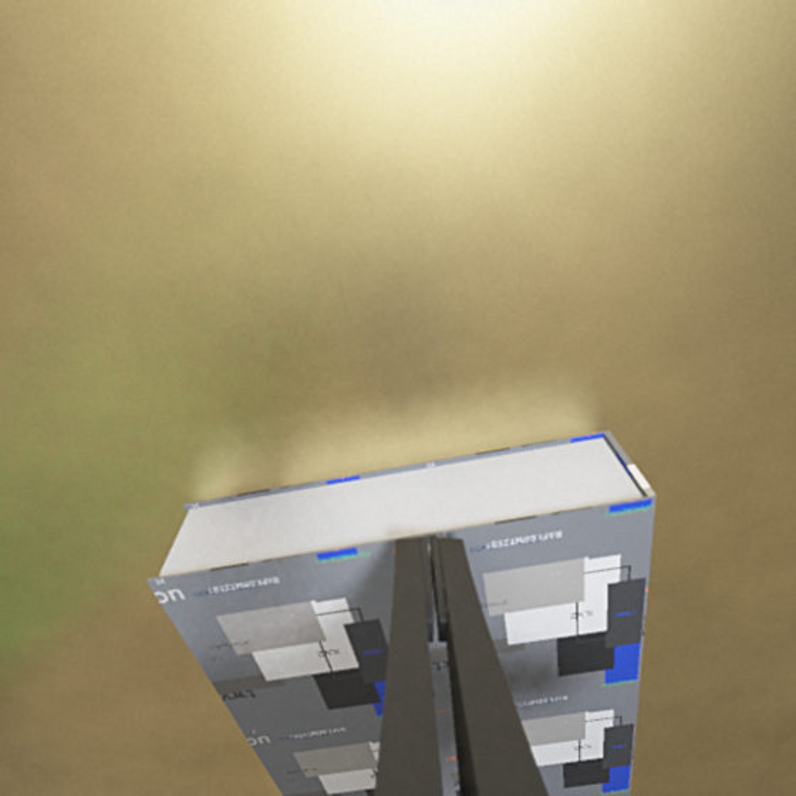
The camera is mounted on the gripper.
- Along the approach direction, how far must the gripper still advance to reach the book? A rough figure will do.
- 6 mm
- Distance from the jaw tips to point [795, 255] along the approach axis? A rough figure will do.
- 38 mm
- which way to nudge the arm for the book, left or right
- left
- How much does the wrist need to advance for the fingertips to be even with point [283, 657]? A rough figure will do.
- 7 mm
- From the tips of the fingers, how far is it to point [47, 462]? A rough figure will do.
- 127 mm
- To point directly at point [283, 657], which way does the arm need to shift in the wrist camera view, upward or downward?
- down
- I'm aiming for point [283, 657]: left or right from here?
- left
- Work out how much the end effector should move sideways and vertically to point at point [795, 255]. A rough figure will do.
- right: 102 mm / up: 69 mm
